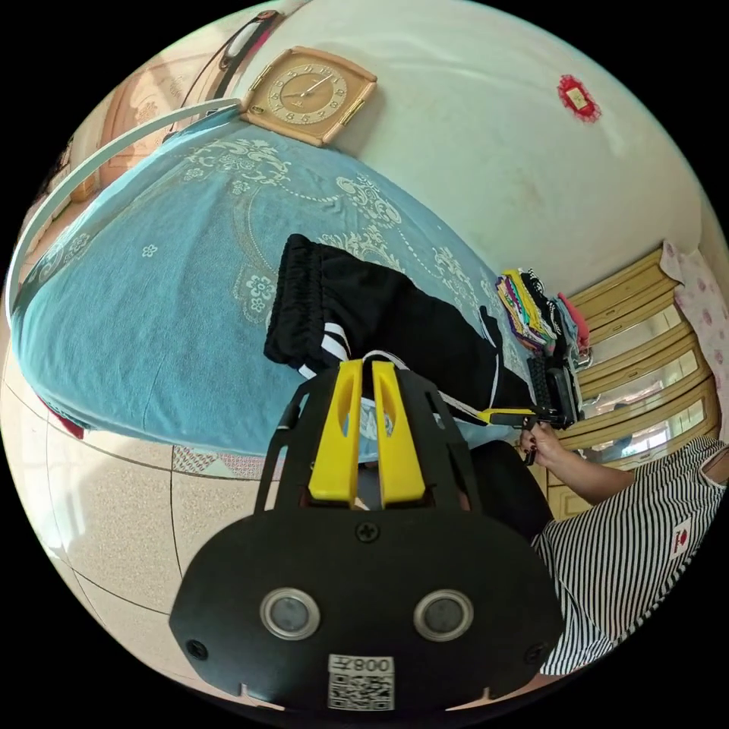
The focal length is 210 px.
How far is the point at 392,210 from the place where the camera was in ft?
2.534

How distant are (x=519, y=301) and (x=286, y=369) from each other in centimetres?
157.8

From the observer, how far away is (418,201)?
1.037 m

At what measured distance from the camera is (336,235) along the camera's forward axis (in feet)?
1.665

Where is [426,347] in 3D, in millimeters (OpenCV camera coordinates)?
(148, -59, 521)

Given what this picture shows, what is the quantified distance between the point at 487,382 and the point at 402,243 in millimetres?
590

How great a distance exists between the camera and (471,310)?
34.79 inches

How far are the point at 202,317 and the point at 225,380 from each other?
10.8 centimetres

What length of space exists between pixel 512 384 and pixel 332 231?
959 millimetres

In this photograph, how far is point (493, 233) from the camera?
4.036 ft

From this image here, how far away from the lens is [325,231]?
489 mm

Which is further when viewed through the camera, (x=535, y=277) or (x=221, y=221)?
(x=535, y=277)

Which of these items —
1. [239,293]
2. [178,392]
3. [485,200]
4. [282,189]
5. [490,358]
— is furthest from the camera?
[485,200]

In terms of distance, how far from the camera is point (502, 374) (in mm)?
789

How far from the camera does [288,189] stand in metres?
0.460

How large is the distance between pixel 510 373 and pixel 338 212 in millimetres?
999

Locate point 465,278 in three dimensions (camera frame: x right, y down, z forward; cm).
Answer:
(51.5, -48.7, 99.3)

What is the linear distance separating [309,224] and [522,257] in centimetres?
186.7

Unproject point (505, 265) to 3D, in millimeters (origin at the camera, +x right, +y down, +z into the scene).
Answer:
(1217, -929, 1513)

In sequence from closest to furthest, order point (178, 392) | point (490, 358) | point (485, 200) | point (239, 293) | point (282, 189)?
point (178, 392) → point (239, 293) → point (282, 189) → point (490, 358) → point (485, 200)

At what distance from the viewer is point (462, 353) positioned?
61.3cm

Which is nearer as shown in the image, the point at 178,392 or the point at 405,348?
the point at 178,392

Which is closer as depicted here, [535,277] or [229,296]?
[229,296]
